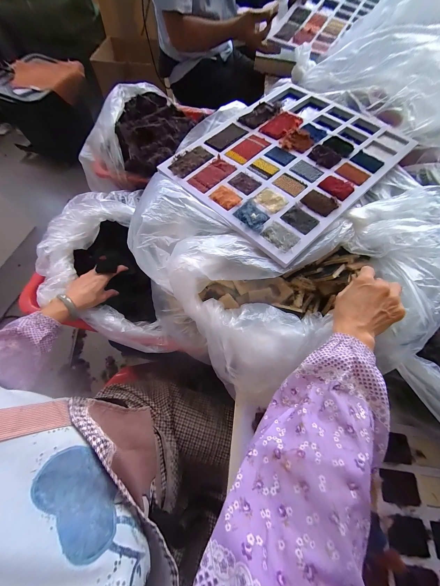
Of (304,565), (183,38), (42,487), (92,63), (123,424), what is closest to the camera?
(304,565)

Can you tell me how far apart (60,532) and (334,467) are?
7.82 inches

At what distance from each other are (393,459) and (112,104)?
0.981 meters

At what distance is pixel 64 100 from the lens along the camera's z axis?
4.865 feet

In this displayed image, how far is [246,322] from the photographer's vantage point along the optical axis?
0.982 feet

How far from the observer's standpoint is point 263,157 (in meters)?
0.415

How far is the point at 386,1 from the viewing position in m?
0.516

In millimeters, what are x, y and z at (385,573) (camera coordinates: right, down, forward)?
(213, 361, 264)

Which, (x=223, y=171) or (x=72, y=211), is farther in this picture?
(x=72, y=211)

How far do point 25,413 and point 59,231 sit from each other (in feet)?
1.313

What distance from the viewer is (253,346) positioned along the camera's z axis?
31.0 centimetres

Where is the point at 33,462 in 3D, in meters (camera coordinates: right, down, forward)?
(-0.143, 0.130, 0.158)

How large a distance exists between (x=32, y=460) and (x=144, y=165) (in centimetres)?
62.3

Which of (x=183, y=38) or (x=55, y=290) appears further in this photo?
(x=183, y=38)

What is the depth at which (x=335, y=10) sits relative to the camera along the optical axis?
2.457 ft

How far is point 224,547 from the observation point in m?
0.138

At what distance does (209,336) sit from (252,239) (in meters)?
0.174

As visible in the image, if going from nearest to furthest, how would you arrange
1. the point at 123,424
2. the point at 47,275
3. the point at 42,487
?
the point at 42,487, the point at 123,424, the point at 47,275

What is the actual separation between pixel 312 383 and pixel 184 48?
1.301 m

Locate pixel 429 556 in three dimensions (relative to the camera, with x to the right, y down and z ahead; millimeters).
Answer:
(289, 363, 283)

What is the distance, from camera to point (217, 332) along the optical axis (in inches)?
12.58

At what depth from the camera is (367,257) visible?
0.377m

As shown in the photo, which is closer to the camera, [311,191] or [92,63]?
[311,191]
